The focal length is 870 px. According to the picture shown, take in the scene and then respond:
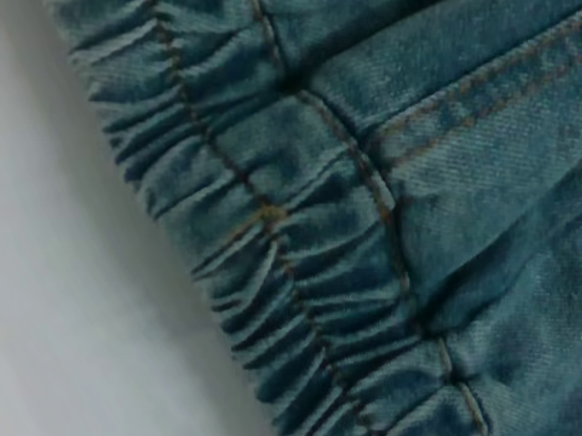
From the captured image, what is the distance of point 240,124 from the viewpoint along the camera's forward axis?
0.183 meters

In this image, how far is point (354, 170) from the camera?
0.185 meters

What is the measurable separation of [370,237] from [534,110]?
0.046 metres

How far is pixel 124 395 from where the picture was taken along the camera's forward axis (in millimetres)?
189

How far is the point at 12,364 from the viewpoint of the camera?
18.1 centimetres

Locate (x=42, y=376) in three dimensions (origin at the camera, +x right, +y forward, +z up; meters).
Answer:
(-0.053, 0.183, -0.034)

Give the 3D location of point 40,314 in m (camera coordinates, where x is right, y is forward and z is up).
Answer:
(-0.054, 0.183, -0.021)

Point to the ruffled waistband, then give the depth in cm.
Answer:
[288,271], 18.6 cm

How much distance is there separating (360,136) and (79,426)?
8.7 cm

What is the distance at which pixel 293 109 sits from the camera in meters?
0.184

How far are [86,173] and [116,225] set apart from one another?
0.52 inches

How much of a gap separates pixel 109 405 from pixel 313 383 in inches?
1.79

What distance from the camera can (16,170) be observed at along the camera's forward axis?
0.181m

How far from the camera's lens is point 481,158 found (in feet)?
0.634

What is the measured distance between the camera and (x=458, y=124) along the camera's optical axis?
19.1 centimetres
